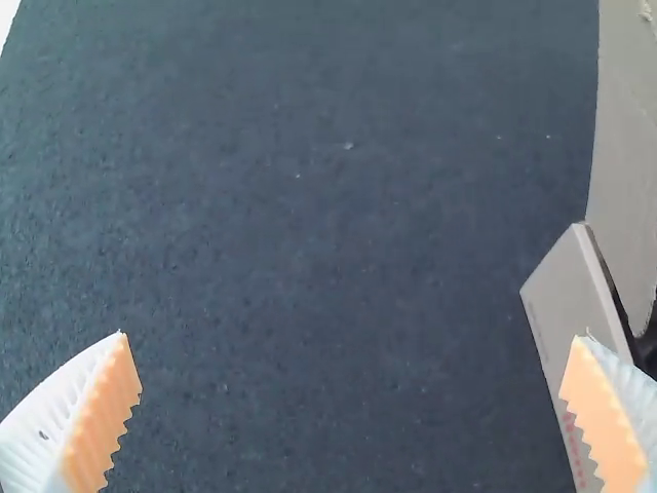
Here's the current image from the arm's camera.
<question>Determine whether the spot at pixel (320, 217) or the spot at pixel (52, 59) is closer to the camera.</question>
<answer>the spot at pixel (320, 217)</answer>
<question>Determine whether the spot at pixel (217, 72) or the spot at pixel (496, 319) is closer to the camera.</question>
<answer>the spot at pixel (496, 319)</answer>
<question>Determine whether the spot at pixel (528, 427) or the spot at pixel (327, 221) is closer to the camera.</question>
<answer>the spot at pixel (528, 427)</answer>
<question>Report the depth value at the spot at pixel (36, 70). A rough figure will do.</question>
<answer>365 millimeters</answer>
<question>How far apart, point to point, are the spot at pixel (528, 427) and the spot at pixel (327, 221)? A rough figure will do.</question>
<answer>156 millimeters</answer>
